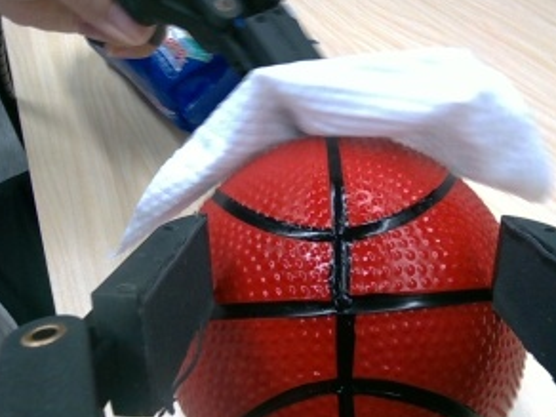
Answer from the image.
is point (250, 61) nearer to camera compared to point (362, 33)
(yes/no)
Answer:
Yes.
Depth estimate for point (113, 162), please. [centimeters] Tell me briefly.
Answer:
Close to 30.3 cm.
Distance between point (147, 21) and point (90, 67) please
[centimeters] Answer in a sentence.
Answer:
It comes to 27.4 cm.
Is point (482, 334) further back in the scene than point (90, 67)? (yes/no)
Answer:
No.
